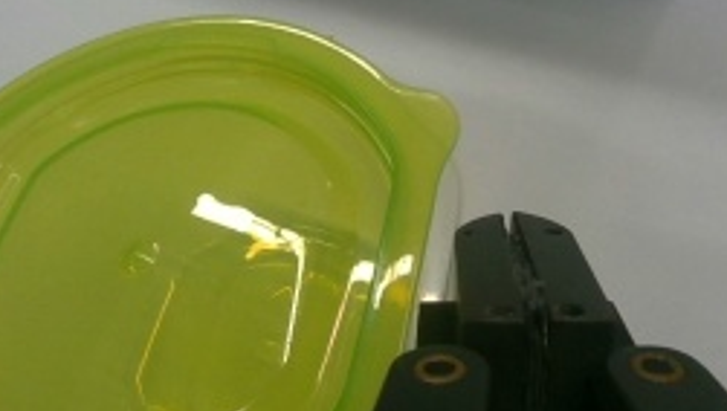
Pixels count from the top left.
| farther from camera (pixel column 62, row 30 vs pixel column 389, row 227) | pixel column 62, row 30 |
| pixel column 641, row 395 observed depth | 6.3 cm |
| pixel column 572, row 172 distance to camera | 16.7 cm |
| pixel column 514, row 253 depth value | 10.1 cm |
